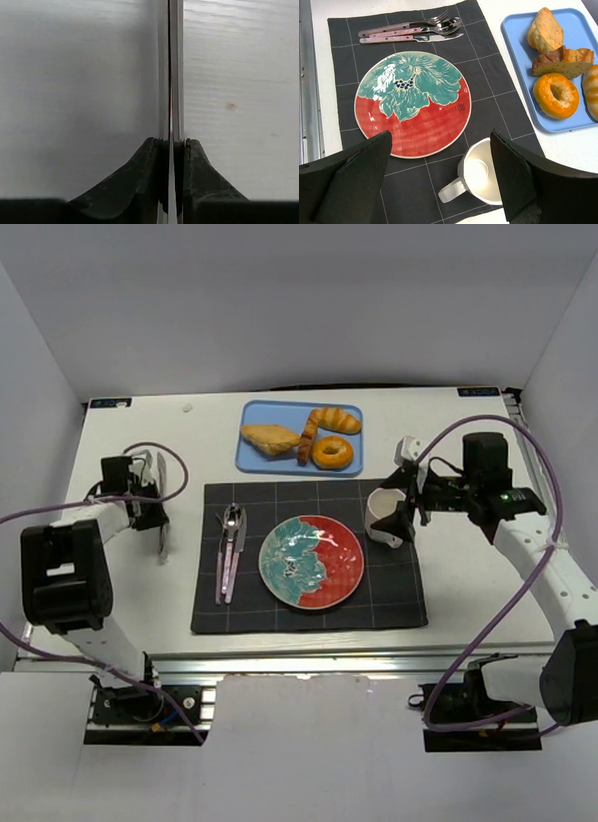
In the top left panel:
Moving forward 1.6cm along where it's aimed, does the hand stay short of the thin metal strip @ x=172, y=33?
yes
